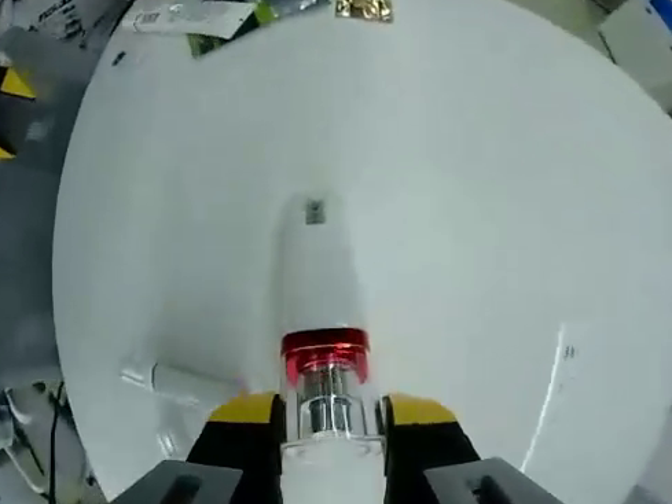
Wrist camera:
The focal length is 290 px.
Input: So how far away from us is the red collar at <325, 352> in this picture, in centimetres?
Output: Around 11.8 cm.
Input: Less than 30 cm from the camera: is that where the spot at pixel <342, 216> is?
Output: Yes.
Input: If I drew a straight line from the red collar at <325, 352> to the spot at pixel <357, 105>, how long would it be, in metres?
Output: Around 0.215 m.
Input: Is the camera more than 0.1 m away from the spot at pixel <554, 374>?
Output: Yes.
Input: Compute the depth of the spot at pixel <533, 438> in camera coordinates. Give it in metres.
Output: Around 0.236 m.
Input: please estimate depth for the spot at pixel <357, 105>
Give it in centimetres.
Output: Around 23.9 cm.
